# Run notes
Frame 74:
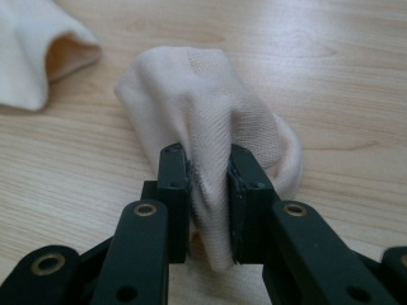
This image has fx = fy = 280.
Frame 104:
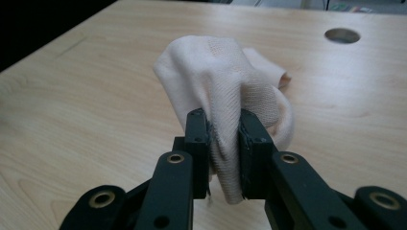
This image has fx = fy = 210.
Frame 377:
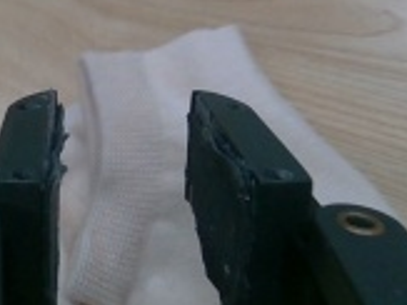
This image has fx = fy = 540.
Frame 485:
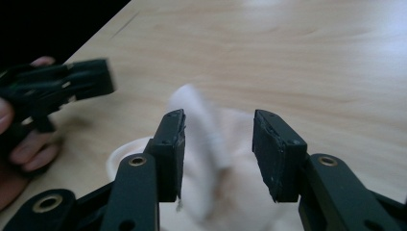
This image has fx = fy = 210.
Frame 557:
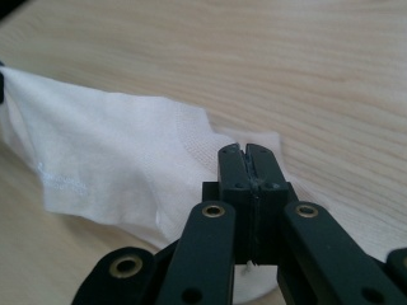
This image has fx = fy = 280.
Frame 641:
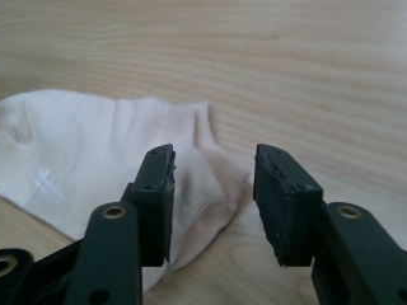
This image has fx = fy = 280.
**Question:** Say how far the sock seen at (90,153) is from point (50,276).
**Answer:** approximately 11.7 cm

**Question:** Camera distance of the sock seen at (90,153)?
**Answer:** approximately 16.7 cm

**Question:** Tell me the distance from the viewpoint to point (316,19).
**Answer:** approximately 17.2 cm

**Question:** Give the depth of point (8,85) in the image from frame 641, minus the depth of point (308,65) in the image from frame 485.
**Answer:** 4.9 cm

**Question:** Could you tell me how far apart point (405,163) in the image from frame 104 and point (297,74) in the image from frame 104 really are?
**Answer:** approximately 14.9 cm

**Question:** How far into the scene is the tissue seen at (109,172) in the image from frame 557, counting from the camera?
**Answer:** approximately 14.2 cm

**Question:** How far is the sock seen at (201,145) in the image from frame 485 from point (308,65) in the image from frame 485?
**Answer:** approximately 13.2 cm

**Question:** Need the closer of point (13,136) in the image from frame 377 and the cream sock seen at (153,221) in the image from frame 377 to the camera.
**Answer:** point (13,136) in the image from frame 377

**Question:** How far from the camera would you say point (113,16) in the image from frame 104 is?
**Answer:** approximately 50.7 cm

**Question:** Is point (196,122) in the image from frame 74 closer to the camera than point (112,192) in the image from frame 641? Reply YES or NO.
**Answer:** YES

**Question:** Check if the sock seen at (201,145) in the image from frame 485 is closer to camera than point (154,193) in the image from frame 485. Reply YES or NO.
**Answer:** NO

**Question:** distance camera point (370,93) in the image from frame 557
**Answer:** approximately 16.9 cm

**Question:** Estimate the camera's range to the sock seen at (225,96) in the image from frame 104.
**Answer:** approximately 8.9 cm

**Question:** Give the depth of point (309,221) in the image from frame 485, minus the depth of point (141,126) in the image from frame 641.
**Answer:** -9.9 cm

